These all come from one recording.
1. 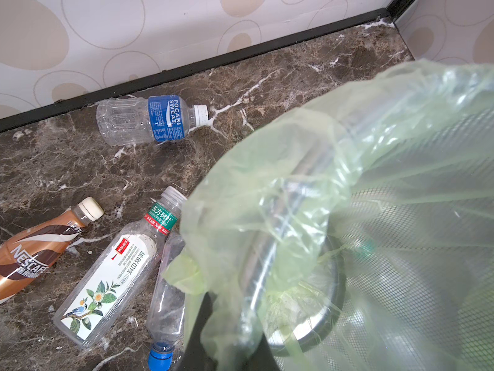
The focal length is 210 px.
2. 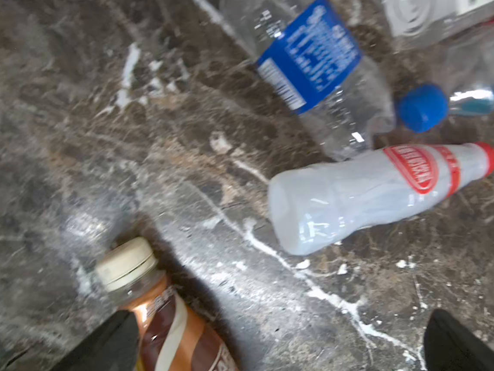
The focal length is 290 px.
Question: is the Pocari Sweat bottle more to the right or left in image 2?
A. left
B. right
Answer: B

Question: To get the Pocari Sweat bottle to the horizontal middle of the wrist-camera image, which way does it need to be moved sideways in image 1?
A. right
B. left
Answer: A

